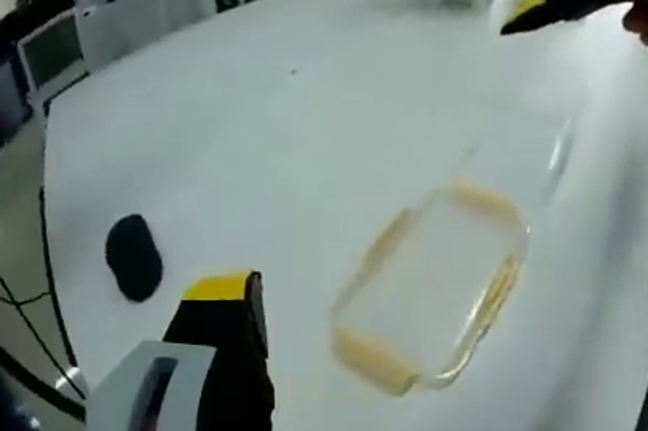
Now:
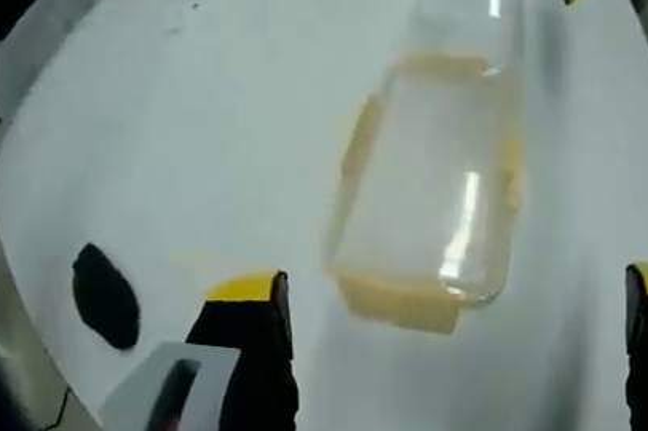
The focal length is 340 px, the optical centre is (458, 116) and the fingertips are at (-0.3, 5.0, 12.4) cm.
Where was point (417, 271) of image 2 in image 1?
[396, 345]
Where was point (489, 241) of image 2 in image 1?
[459, 345]
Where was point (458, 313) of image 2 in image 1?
[414, 384]
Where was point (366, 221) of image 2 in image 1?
[369, 302]
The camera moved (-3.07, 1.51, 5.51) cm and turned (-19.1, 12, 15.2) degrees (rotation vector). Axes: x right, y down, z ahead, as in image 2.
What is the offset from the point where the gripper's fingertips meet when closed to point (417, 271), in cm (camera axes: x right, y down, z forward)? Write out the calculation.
Match in image 1: (396, 345)
Lens distortion: too large to triangulate
Depth by eye: about 18.1 cm
Right of the camera: about -2.3 cm
Down from the camera: about 9.0 cm
Offset = (right, down, depth) - fingertips = (-2.3, 9.0, 18.1) - (-0.3, 5.0, 12.4) = (-2.0, 4.0, 5.7) cm
Between the fingers? no
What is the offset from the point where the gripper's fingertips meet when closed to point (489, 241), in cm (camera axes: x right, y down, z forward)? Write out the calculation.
Match in image 1: (459, 345)
Lens distortion: too large to triangulate
Depth by eye: about 19.4 cm
Right of the camera: about 1.9 cm
Down from the camera: about 7.6 cm
Offset = (right, down, depth) - fingertips = (1.9, 7.6, 19.4) - (-0.3, 5.0, 12.4) = (2.2, 2.6, 7.0) cm
Between the fingers? no
